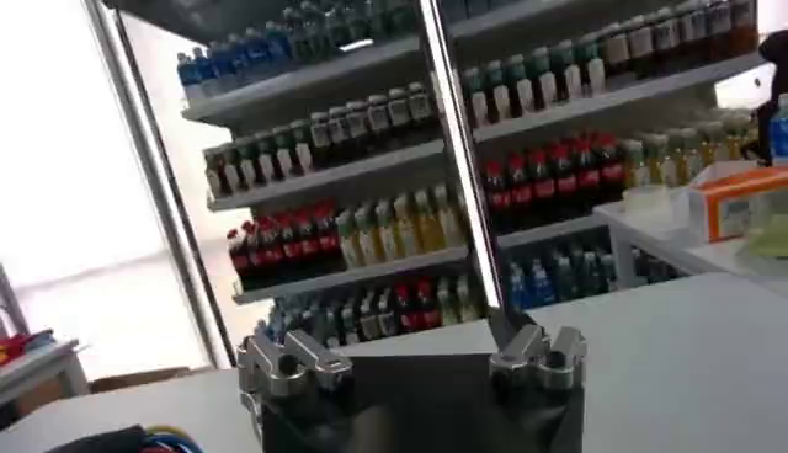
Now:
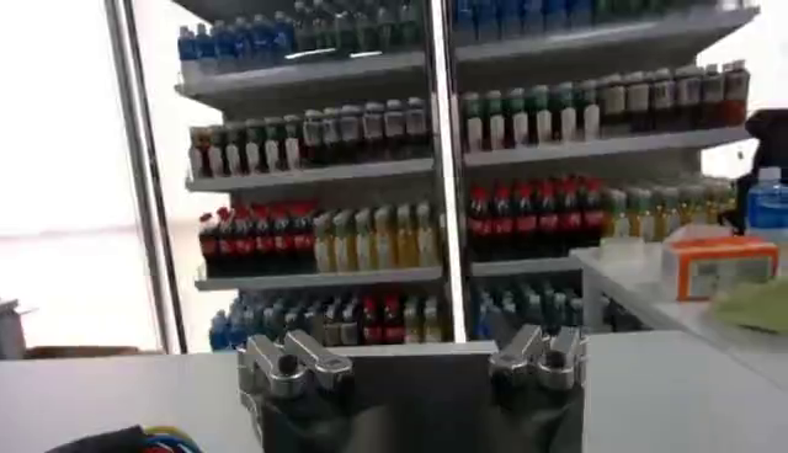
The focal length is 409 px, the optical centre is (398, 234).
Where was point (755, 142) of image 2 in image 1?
[771, 66]
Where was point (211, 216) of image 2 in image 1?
[236, 231]
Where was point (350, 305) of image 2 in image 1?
[384, 296]
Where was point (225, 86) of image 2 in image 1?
[229, 104]
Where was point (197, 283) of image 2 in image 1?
[235, 298]
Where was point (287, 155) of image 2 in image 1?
[300, 161]
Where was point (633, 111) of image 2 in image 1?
[638, 57]
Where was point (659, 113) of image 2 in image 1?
[665, 55]
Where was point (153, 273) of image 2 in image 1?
[190, 294]
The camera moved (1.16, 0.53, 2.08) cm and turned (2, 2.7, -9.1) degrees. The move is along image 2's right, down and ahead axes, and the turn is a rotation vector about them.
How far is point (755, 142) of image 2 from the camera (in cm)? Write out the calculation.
Match in image 1: (771, 66)
Lens distortion: small
With the camera's turn undone = (771, 66) rotated by (-2, -2.7, 9.1) degrees = (753, 145)
Disparity in y = 145 - 142 = 3 px, too small to triangulate
Estimated depth ~ 123.9 cm
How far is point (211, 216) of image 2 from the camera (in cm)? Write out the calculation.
Match in image 1: (236, 231)
Lens distortion: small
With the camera's turn undone = (236, 231) rotated by (-2, -2.7, 9.1) degrees = (215, 218)
Disparity in x = 215 - 211 = 4 px, too small to triangulate
Estimated depth ~ 152.9 cm
